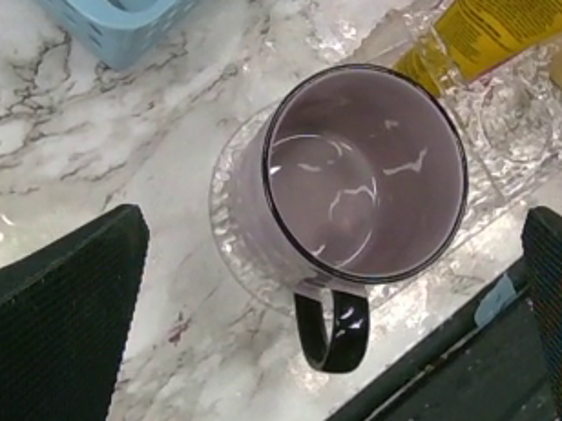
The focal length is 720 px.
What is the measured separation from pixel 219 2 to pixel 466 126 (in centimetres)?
15.4

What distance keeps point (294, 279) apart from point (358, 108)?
8.1 centimetres

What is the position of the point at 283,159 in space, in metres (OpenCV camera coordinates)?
(0.002, -0.026, 0.356)

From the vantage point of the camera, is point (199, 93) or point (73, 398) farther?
point (199, 93)

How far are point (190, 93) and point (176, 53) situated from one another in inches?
0.88

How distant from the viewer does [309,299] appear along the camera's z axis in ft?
1.03

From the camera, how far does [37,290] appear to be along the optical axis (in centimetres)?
11.0

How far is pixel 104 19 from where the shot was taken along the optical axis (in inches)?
10.74

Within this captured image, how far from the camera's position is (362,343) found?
28.5cm

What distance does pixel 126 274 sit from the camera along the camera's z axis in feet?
0.48

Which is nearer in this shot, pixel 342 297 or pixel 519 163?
pixel 342 297

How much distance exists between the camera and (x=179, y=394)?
13.42 inches

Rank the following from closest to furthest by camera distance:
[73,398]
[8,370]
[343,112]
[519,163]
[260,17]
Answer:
1. [8,370]
2. [73,398]
3. [343,112]
4. [260,17]
5. [519,163]

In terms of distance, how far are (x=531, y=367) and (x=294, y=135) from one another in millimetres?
183

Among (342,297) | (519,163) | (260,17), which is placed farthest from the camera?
(519,163)

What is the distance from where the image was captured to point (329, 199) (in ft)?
1.19

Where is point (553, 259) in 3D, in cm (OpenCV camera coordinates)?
(4.9, 0.9, 12.5)

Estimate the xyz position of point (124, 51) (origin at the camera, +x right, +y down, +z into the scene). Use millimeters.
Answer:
(-67, -69, 314)

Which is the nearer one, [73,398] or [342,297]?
[73,398]

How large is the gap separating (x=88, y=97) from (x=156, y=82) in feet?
0.11

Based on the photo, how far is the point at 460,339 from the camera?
1.264 feet

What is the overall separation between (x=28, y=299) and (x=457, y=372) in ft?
1.02

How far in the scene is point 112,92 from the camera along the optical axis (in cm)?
35.3
